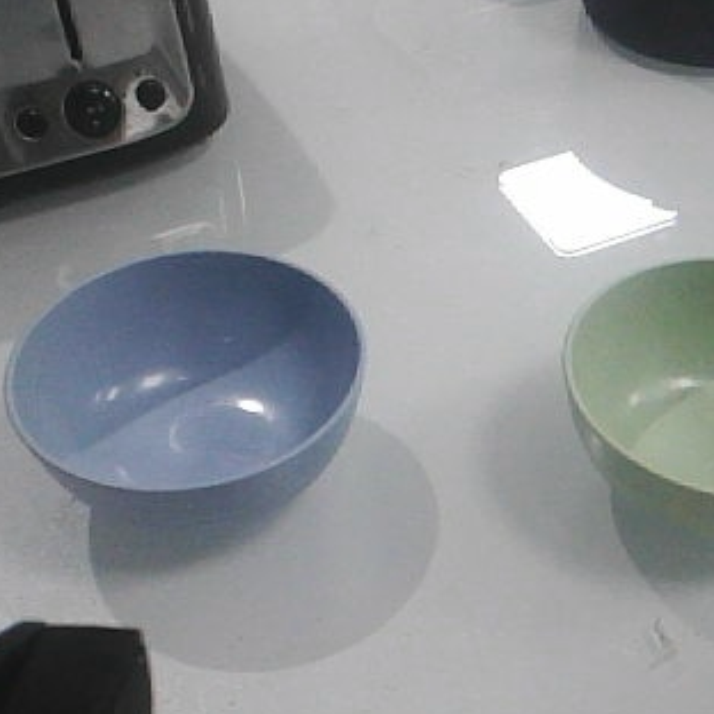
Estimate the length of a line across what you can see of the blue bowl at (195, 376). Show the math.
True span ≈ 13.1 cm
Edges: (8, 370), (358, 389)
Span in the image = √((358 - 8)² + (389 - 370)²) = 351 px
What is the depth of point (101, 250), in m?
0.57
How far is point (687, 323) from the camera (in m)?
0.48
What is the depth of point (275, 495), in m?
0.41
